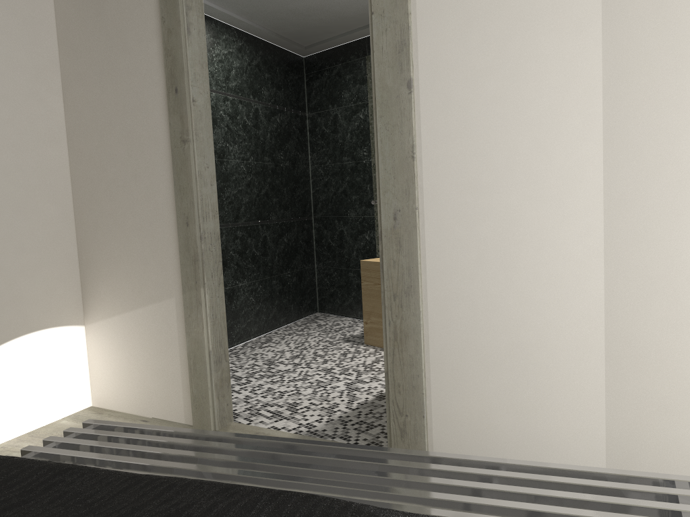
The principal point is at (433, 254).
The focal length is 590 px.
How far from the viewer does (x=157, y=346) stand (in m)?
3.40

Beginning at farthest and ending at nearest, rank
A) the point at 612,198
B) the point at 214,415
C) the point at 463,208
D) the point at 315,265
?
the point at 315,265, the point at 214,415, the point at 463,208, the point at 612,198

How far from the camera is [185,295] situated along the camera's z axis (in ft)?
10.6

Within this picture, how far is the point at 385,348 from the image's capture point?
106 inches

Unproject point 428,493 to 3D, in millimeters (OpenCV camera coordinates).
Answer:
(-12, 555, 1362)

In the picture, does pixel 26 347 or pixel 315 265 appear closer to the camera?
pixel 26 347

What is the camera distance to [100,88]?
3397 millimetres

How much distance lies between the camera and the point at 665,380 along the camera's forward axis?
2281 millimetres

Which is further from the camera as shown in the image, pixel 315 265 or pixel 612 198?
pixel 315 265

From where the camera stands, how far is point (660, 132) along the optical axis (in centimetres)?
220

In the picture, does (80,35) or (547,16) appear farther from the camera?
(80,35)

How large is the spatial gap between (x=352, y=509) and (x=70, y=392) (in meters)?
3.45

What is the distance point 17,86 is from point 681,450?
3.83m

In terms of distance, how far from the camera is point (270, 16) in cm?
503

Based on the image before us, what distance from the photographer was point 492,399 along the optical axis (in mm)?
2530

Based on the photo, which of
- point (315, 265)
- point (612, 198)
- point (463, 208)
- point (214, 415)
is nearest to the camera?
point (612, 198)

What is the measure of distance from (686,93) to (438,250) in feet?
3.72

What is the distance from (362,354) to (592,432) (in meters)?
2.63

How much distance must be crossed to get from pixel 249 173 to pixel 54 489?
4677mm

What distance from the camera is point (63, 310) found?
3551mm

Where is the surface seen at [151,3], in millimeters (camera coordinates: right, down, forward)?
(-1499, -1341, 3140)

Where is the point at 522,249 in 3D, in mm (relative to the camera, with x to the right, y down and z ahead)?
(368, -19, 2427)

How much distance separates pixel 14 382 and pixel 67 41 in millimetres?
1989
